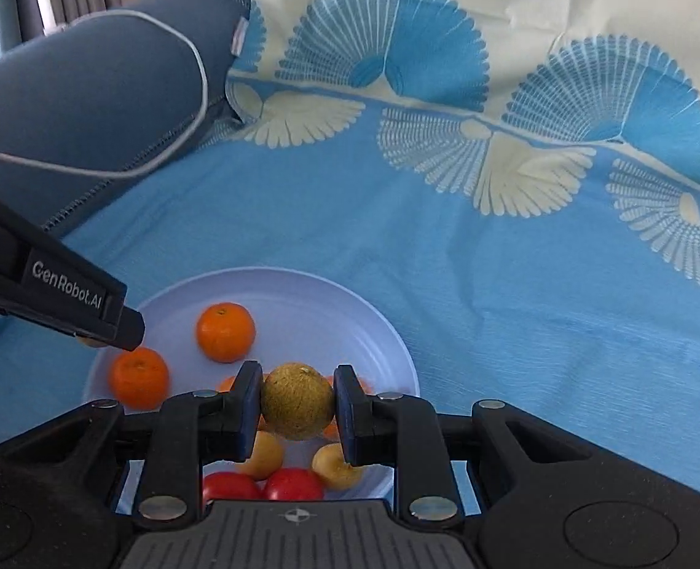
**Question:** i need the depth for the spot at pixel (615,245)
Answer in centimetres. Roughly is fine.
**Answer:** The depth is 39 centimetres.

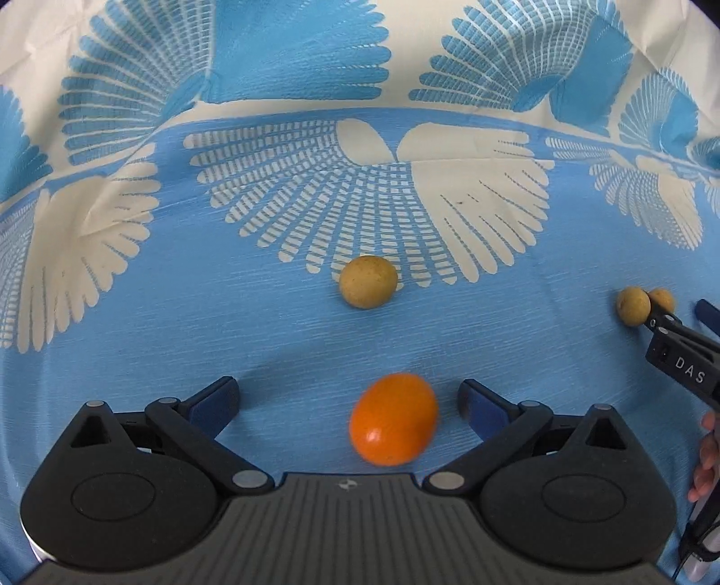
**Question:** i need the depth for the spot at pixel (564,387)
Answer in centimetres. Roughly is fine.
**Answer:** The depth is 15 centimetres.

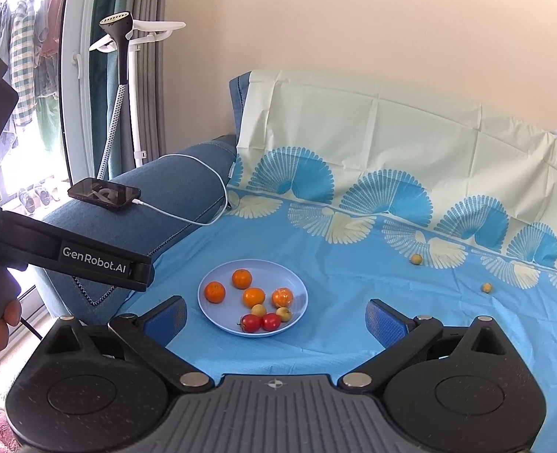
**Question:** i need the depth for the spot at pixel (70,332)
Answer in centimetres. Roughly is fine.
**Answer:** The depth is 7 centimetres.

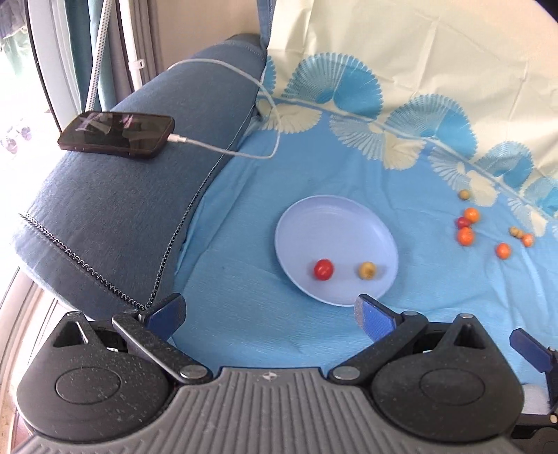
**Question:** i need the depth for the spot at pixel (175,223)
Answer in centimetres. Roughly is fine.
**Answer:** The depth is 33 centimetres.

